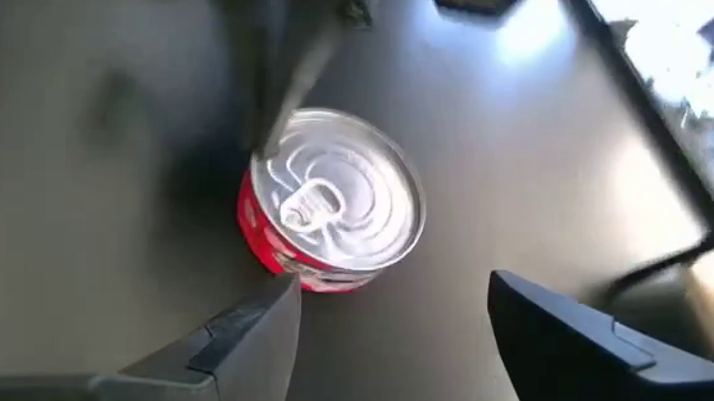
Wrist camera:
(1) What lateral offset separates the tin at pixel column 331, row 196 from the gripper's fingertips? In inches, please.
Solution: 0.9 inches left.
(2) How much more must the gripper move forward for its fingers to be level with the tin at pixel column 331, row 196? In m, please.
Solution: 0.080 metres.
